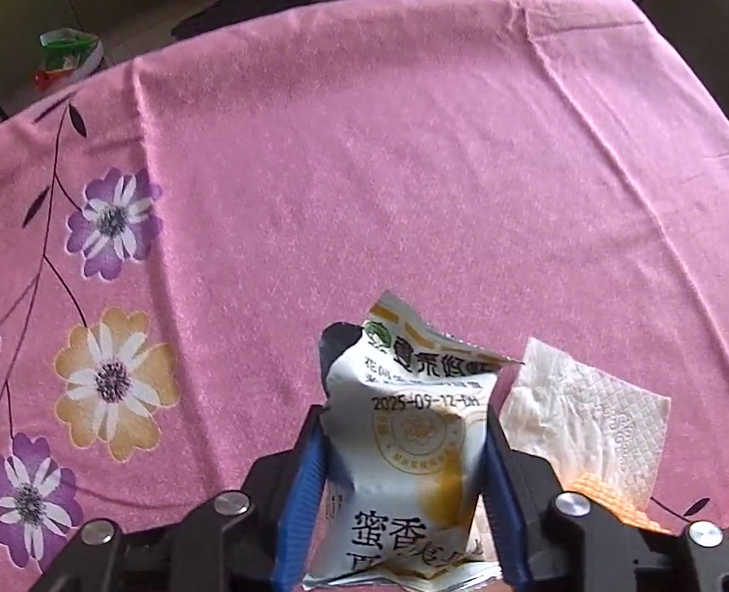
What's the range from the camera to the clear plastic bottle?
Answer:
not in frame
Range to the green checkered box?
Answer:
not in this picture
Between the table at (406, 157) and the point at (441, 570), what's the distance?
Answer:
7.9 in
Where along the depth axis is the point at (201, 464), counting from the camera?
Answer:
7.0 in
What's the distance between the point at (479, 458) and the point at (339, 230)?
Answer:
5.7 in
